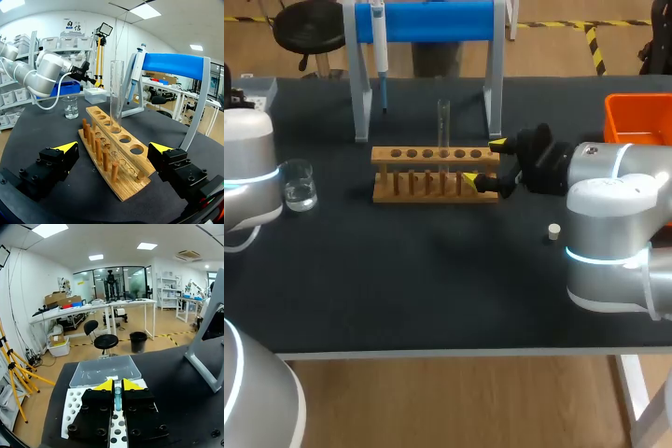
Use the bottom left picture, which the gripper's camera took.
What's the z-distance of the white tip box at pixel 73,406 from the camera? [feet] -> About 0.4 feet
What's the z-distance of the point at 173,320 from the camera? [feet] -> About 9.1 feet
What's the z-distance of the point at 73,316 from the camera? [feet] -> About 9.2 feet
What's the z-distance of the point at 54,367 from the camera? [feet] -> About 4.7 feet
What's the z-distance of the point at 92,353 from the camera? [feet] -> About 5.6 feet
